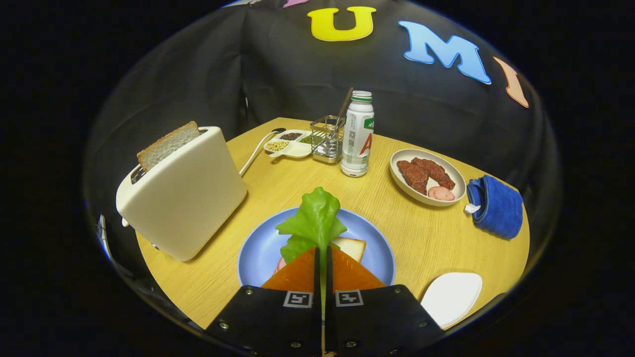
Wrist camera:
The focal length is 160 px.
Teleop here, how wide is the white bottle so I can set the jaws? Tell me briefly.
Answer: Around 5.6 centimeters across.
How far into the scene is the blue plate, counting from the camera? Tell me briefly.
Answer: Around 19.6 centimeters.
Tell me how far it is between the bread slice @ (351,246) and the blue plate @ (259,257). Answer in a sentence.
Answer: I'd say 13.0 centimeters.
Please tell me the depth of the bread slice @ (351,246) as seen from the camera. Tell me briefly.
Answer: Roughly 20.1 centimeters.
